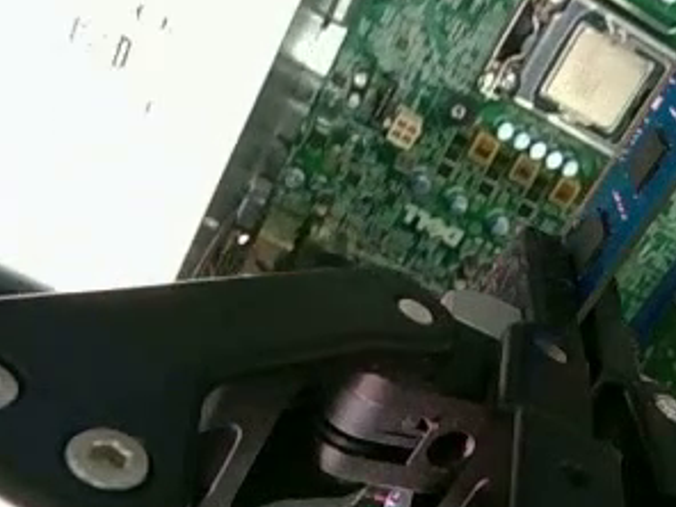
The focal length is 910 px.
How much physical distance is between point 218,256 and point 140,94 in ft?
0.419

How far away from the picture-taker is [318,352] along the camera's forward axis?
0.327ft

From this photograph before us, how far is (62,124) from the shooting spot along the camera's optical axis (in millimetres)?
221

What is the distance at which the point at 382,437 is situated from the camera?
0.110 m

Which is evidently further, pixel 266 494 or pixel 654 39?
pixel 654 39

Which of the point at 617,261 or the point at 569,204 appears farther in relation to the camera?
the point at 569,204

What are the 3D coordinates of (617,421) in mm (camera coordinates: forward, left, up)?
(119, -38, -23)

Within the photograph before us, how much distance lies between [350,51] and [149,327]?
269 millimetres

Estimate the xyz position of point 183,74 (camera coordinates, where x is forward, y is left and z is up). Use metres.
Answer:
(0.212, 0.033, 0.039)

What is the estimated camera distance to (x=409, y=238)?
37.5cm

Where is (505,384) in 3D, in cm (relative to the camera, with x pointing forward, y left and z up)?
(10.8, -2.0, -1.6)

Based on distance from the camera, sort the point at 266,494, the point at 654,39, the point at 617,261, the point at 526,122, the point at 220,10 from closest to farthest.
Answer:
the point at 266,494
the point at 617,261
the point at 220,10
the point at 654,39
the point at 526,122

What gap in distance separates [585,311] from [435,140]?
0.223 metres

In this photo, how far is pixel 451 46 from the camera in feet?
1.119

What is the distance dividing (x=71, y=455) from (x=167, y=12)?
0.149 metres

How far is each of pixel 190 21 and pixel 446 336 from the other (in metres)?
0.120

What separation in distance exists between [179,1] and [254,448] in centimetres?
13.1

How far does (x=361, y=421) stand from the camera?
0.108m

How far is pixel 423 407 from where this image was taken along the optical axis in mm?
109

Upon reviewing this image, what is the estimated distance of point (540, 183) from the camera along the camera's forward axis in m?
0.356

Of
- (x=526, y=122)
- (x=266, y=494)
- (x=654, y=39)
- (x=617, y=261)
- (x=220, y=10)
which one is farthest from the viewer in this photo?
(x=526, y=122)

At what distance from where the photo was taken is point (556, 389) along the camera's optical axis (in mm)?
111

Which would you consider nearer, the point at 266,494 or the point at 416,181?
the point at 266,494
